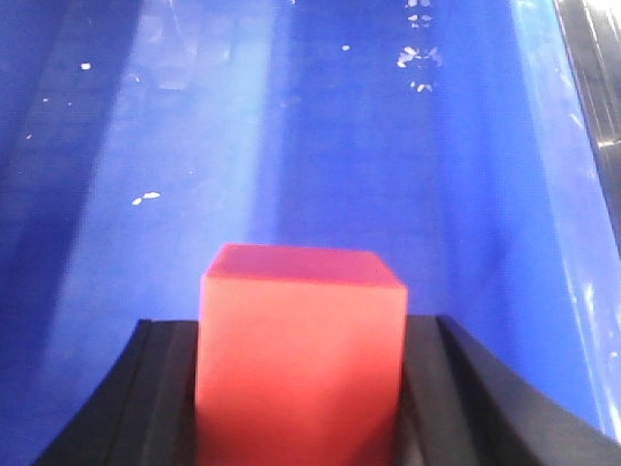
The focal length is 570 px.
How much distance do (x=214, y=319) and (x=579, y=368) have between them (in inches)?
5.54

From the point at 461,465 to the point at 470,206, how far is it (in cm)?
26.6

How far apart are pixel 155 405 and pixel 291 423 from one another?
0.072 feet

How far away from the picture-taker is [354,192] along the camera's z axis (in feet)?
1.304

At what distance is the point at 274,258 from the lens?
0.107m

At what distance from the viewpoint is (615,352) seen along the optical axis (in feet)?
0.577

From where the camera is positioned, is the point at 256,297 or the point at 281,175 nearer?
the point at 256,297

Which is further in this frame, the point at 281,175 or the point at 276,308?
the point at 281,175

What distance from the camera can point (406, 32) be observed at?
1.562ft

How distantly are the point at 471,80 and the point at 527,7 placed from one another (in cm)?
8.7

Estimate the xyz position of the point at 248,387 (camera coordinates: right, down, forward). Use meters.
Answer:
(-0.010, 0.024, 0.091)

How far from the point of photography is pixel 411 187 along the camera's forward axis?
399 millimetres

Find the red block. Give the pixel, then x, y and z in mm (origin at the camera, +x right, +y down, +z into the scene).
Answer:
[301,367], at (-1, 21, 91)

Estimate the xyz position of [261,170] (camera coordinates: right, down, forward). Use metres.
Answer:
(-0.035, -0.045, 0.408)

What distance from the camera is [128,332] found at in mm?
350

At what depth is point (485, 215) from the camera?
0.977 feet

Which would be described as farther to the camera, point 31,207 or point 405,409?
point 31,207

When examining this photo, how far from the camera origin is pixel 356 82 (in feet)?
1.474
